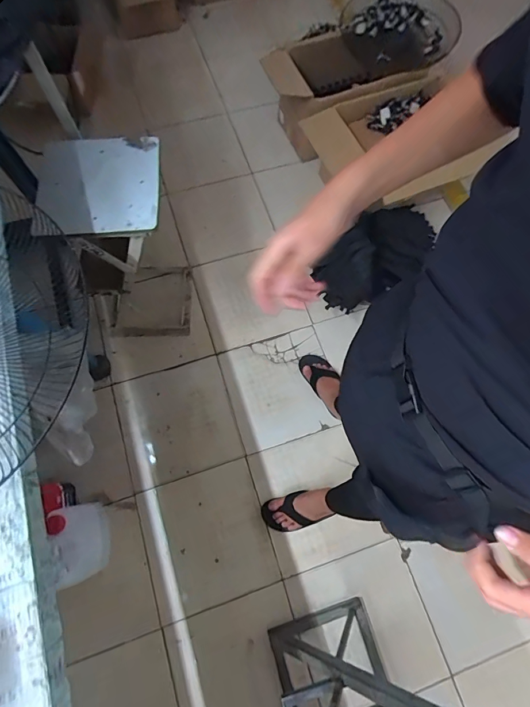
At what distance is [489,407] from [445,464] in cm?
8.9

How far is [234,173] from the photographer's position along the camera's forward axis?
1.72 metres

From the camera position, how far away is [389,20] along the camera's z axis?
1.63 metres

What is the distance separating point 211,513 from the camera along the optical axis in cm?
126.6

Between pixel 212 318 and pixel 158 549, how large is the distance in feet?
2.80

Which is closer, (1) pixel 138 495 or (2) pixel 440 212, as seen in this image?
(1) pixel 138 495

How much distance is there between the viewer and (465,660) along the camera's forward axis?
114.9cm

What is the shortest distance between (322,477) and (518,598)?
1.02 meters

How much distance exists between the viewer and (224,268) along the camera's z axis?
1.56m

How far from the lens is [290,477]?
1311mm

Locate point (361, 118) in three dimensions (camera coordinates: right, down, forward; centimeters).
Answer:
(39.9, -97.5, 152.6)

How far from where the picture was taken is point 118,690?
1.10 meters

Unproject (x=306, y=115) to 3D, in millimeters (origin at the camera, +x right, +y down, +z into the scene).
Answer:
(159, -911, 1409)

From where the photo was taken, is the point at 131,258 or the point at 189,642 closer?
the point at 131,258

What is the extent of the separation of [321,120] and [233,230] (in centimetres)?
58.5

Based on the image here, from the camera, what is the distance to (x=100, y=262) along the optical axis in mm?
1068

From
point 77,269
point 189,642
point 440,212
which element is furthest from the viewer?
point 440,212

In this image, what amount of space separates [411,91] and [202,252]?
3.620ft

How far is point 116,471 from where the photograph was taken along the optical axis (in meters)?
1.30

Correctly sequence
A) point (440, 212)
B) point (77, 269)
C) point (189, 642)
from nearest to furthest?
point (77, 269)
point (189, 642)
point (440, 212)

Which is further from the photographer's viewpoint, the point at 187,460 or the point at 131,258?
the point at 187,460

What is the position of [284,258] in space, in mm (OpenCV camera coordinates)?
(20, -100, 388)

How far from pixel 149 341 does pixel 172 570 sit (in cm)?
82.5
